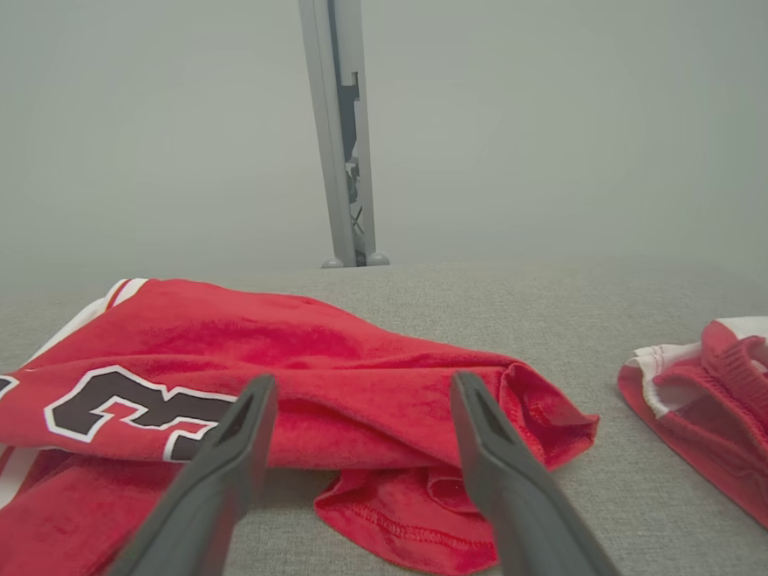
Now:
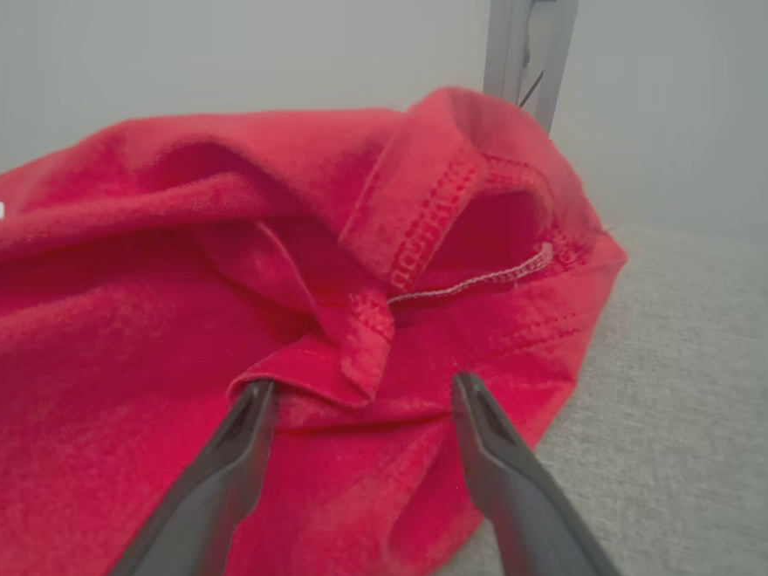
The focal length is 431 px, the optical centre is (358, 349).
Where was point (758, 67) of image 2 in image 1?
[472, 174]
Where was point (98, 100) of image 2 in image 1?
[30, 242]
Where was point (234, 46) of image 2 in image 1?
[149, 195]
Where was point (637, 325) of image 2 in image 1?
[401, 294]
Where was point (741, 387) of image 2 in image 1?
[438, 305]
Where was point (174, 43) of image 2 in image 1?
[100, 196]
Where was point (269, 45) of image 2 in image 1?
[176, 192]
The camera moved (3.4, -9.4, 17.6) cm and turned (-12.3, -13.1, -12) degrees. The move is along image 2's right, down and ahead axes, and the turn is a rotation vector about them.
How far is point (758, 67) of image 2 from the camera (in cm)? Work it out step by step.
In image 1: (472, 174)
Lens distortion: too large to triangulate
Depth by eye ≈ 33.6 cm
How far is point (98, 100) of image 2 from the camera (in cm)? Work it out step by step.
In image 1: (30, 242)
Lens distortion: small
Corrected for the turn = (30, 242) rotated by (12.3, 13.1, 12) degrees = (179, 103)
Disparity in x = 179 - 98 = 81 px
Pixels from centre = 179 - 358 = -179 px
Depth = (focal length × move right - pixels from centre × move ahead) / disparity = (431 × 3.4 - (-179) × 17.6) / 81 = (1465.4 - (-3150.4)) / 81 = 4615.8 / 81 = 57.0 cm
